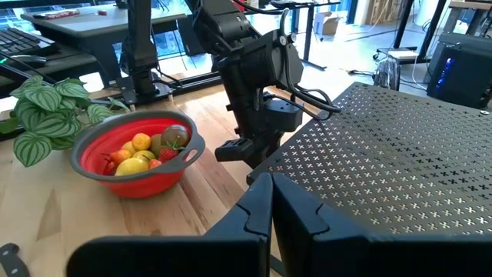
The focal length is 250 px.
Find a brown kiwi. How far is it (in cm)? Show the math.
Location: (174, 134)
Opposite edges: (161, 136), (189, 136)
Apparent size = 189 - 161 = 28 px
Real size ≈ 4.7 cm
Distance from the camera = focal length · real size / apparent size = 250 · 4.7 / 28 = 42.0 cm
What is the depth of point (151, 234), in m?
0.365
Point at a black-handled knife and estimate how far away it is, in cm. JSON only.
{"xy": [12, 261], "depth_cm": 32.2}
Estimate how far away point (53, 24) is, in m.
0.932
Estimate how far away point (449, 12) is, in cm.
263.8
